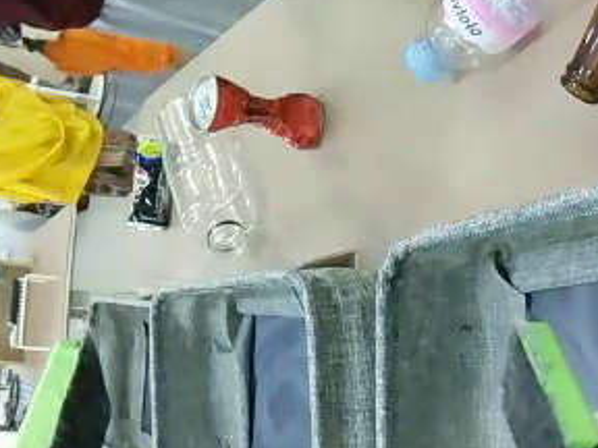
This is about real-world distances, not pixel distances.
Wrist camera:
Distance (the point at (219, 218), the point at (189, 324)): 18 cm
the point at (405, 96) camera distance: 59 cm
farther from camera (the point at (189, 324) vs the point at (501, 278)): The point at (189, 324)
